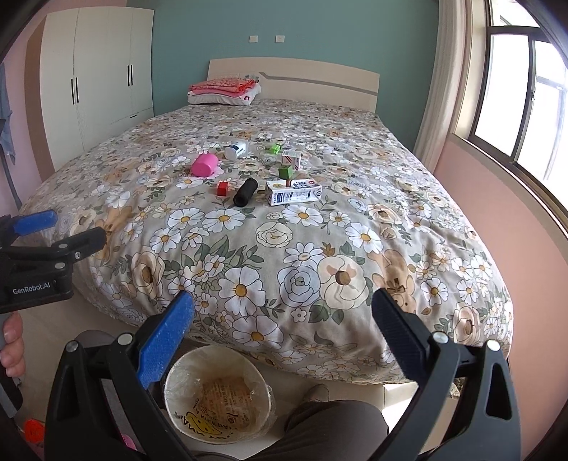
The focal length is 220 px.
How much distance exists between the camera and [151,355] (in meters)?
0.065

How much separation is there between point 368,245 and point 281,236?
0.162m

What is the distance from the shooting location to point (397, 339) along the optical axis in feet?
0.264

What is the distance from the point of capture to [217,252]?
0.352 meters

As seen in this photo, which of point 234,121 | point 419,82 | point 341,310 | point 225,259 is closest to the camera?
point 341,310

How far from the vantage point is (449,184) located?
4.691 feet

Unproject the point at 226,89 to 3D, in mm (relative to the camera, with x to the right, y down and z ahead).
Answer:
(-497, -1234, 1602)

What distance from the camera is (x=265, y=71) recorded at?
180.8 cm

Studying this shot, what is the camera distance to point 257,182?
1.820ft

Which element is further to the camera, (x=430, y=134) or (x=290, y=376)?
(x=430, y=134)

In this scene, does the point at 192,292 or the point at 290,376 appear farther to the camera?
the point at 290,376

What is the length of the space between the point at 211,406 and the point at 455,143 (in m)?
2.268

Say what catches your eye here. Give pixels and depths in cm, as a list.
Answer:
- small red block (223, 188): 48.9 cm
- bed (320, 284): 31.8 cm
- black roll (245, 191): 46.0 cm
- white bottle (236, 149): 64.1 cm
- pink cup (203, 165): 55.1 cm
- white carton (293, 191): 46.5 cm

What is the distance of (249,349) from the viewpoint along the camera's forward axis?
350 mm

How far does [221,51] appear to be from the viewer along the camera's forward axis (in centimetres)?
172.9

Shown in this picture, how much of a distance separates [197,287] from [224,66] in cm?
241.3

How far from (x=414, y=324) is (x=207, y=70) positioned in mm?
2733

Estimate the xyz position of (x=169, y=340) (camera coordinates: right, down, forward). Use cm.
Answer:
(-5.2, 5.0, 8.1)
